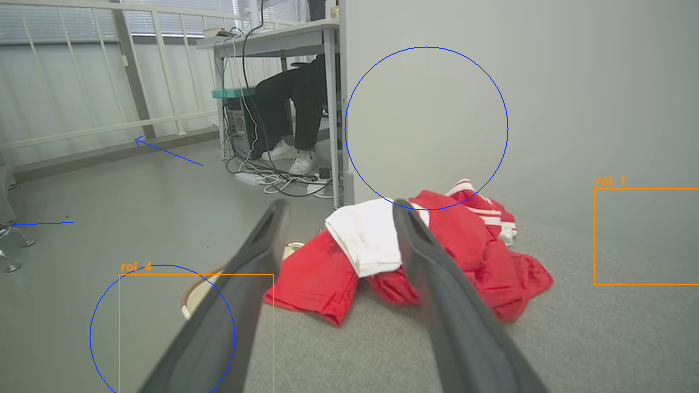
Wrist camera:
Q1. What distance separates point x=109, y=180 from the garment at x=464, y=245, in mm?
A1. Roughly 2325 mm.

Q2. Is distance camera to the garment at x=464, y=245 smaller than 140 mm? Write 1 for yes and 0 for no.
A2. 0

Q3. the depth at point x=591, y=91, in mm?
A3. Roughly 531 mm.

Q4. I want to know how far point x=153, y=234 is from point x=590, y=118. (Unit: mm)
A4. Roughly 1487 mm.

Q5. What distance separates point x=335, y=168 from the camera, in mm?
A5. Roughly 1182 mm.

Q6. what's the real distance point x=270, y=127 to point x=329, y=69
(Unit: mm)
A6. Roughly 960 mm.

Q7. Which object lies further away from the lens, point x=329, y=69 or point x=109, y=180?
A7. Point x=109, y=180.

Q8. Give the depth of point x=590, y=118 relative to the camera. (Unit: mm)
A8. Roughly 545 mm.

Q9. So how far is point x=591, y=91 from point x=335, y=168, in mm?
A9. Roughly 867 mm.

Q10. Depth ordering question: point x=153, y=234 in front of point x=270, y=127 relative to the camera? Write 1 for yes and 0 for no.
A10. 1

